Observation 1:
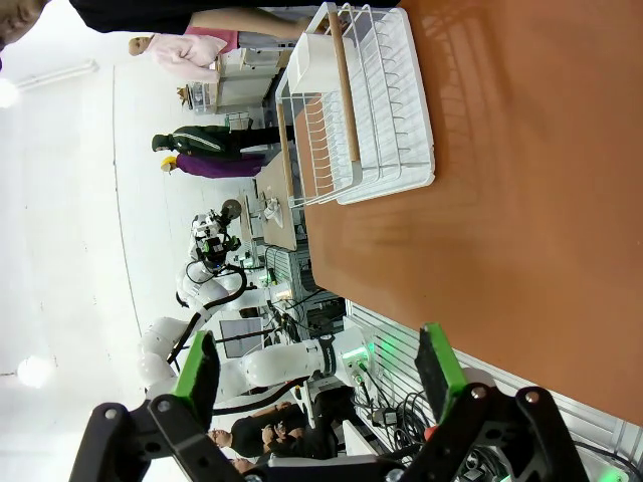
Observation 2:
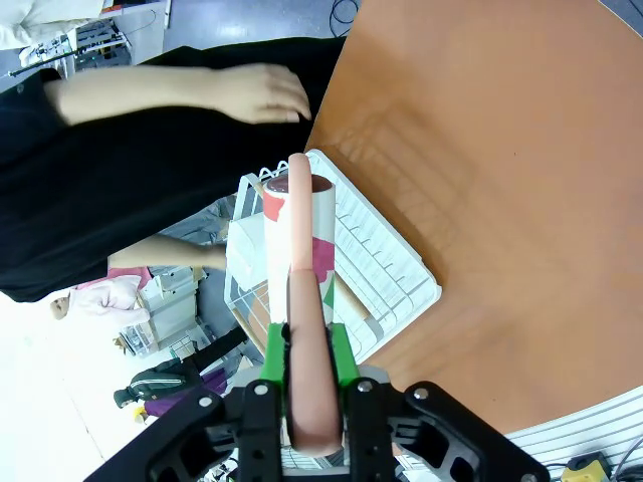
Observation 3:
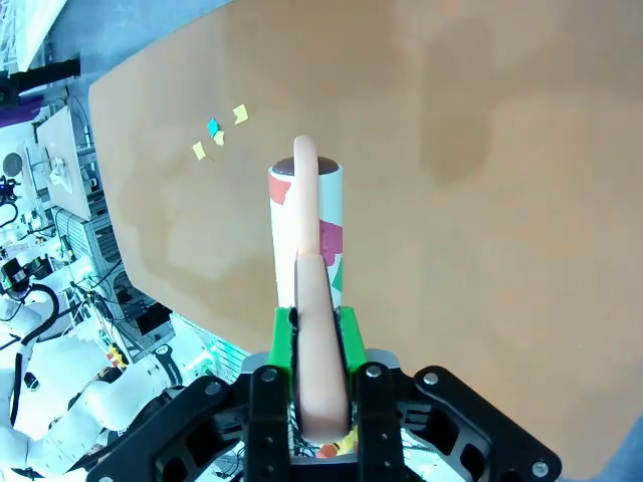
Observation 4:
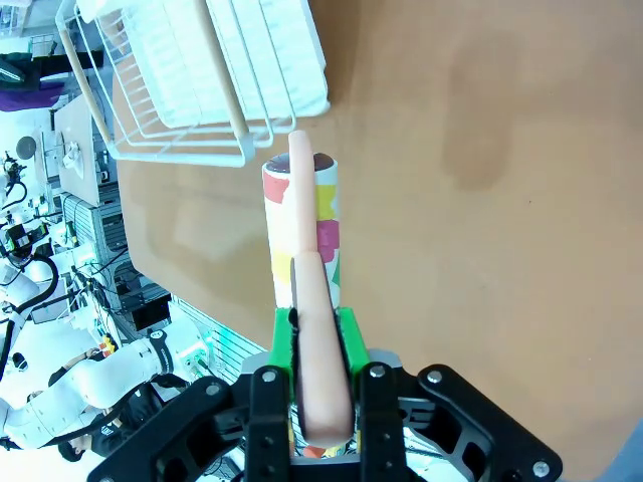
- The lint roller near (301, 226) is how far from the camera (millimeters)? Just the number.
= 179
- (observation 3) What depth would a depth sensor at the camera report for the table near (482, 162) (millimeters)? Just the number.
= 292
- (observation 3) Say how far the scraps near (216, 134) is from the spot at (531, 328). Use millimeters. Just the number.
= 475
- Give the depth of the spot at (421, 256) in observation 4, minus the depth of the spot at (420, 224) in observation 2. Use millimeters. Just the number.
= -108
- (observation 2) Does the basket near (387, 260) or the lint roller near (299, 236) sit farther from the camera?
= basket
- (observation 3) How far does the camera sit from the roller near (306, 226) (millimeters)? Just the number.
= 172
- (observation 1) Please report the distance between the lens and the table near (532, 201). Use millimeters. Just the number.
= 363
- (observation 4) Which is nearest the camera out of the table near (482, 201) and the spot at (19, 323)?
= table near (482, 201)
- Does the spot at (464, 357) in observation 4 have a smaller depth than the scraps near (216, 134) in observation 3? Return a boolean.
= True
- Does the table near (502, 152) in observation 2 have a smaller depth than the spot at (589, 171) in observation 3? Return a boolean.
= False
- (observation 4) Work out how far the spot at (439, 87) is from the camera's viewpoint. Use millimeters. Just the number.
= 320
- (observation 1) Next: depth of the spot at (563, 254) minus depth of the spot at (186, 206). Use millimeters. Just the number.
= -4329
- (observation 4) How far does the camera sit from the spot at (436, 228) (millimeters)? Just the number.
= 362
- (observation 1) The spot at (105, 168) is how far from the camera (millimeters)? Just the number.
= 4218
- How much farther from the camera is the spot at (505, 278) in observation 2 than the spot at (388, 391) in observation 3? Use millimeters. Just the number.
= 307
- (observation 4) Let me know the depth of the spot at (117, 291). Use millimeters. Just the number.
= 1854
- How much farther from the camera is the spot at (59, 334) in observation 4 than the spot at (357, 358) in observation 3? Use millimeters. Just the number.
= 2770
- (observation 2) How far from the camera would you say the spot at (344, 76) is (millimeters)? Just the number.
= 479
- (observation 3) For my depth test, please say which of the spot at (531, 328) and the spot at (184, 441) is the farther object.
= spot at (531, 328)
